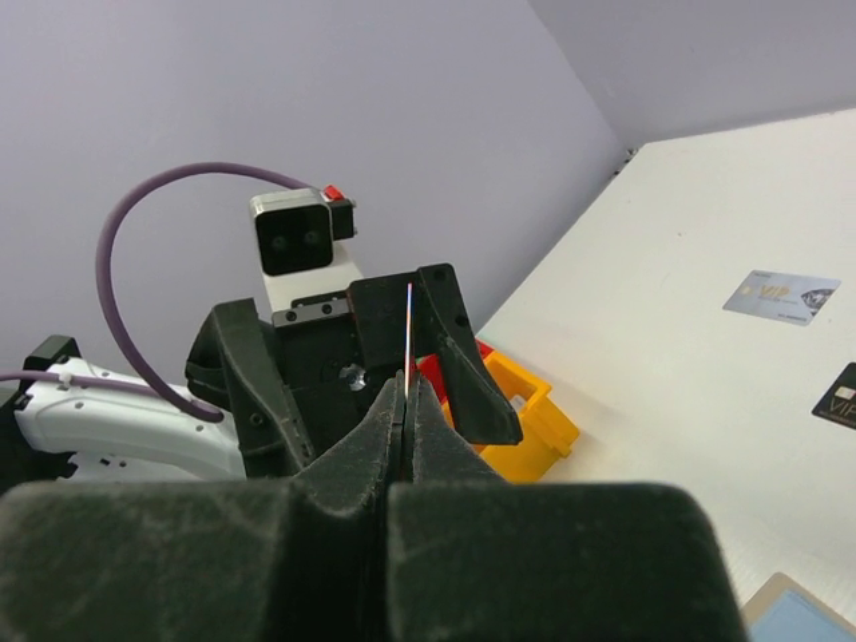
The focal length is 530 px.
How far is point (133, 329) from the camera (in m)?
0.70
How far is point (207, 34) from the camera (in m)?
0.66
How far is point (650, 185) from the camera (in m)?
0.78
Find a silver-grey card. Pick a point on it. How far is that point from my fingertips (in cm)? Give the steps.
Where the fingertips would meet: at (410, 393), depth ~ 14.9 cm
Silver-grey card: at (768, 294), depth ~ 49.7 cm
Ahead = object depth - fingertip depth = 49.7 - 14.9 = 34.8 cm
Right of the fingertips ~ 32.8 cm
Down from the fingertips ~ -4.7 cm
Distance = sqrt(ahead**2 + right**2 + down**2) = sqrt(34.8**2 + 32.8**2 + (-4.7)**2) = 48.1 cm
